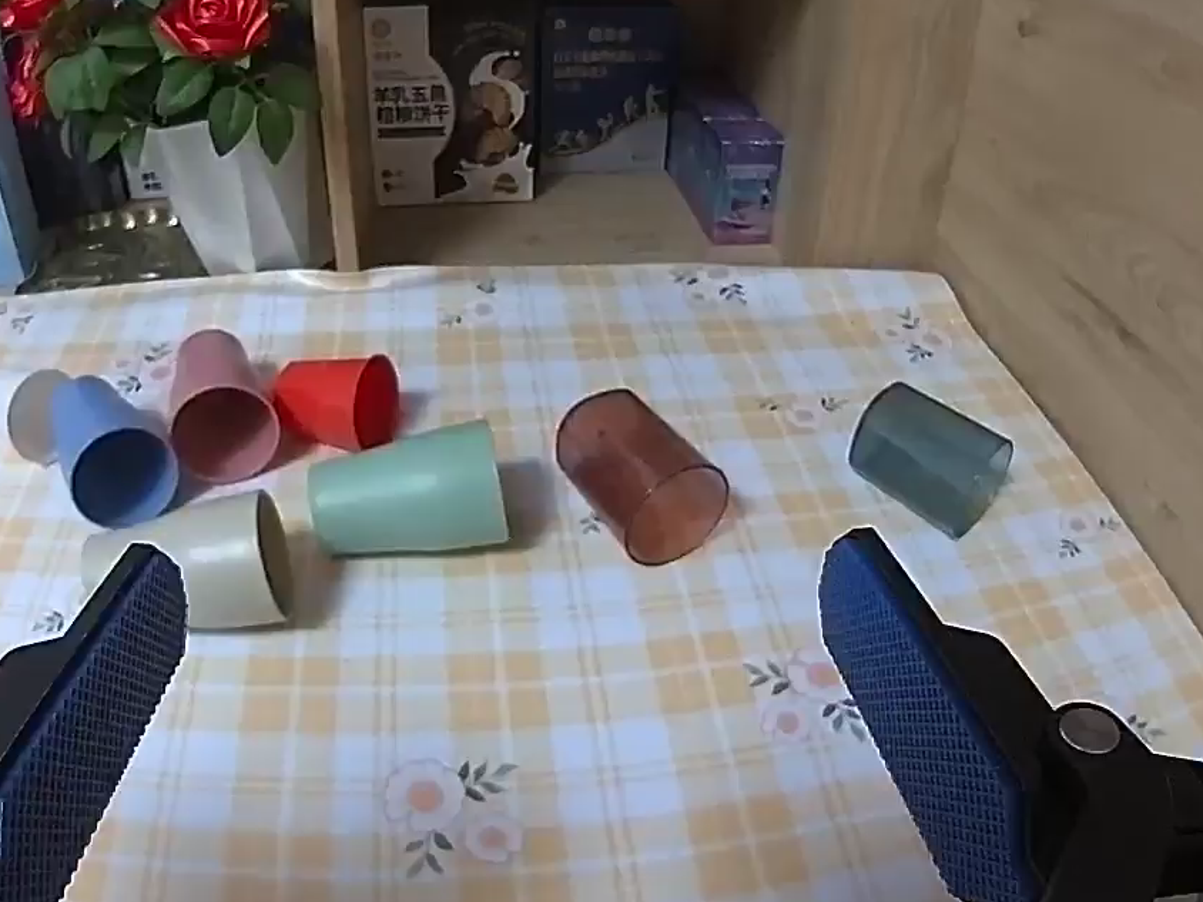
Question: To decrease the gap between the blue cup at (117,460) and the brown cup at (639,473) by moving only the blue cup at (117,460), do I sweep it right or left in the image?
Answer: Right

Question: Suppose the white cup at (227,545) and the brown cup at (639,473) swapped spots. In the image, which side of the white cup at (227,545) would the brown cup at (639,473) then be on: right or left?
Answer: Left

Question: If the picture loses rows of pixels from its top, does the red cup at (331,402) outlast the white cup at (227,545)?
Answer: No

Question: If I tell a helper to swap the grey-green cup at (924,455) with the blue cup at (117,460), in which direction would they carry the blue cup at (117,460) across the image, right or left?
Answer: Right

